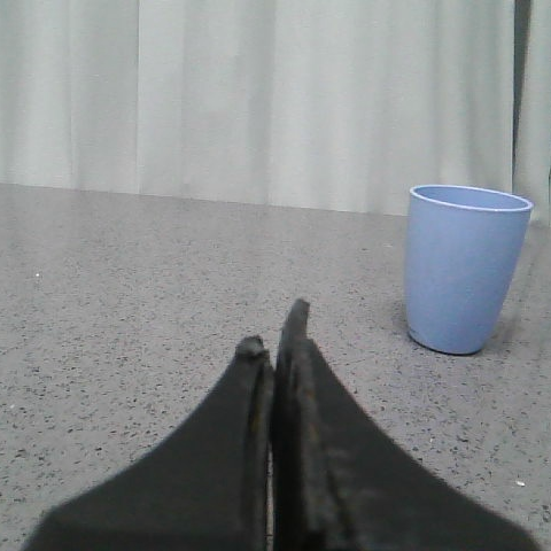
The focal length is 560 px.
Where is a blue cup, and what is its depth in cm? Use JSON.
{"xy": [464, 268], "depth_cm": 35.6}
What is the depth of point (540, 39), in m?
0.72
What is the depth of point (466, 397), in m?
0.34
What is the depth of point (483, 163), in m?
0.77
